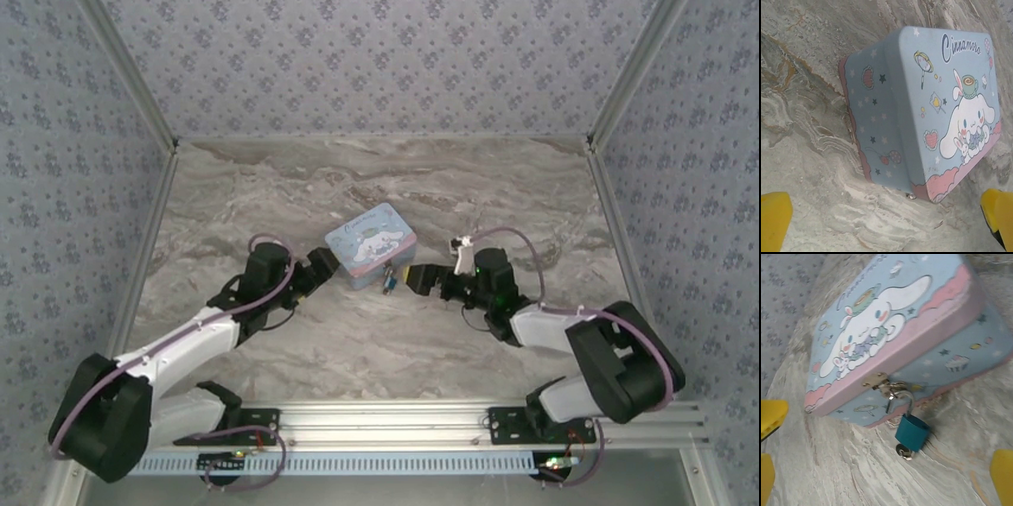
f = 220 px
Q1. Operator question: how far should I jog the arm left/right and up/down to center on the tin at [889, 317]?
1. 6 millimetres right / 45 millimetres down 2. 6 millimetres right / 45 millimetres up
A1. 2

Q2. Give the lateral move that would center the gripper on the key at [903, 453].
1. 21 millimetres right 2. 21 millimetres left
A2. 1

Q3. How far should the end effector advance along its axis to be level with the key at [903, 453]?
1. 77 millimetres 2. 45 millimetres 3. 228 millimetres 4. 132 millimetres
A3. 1

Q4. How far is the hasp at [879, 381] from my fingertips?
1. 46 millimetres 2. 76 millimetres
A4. 2

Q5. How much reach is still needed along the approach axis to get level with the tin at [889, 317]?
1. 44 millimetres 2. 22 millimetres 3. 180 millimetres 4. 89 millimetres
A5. 4

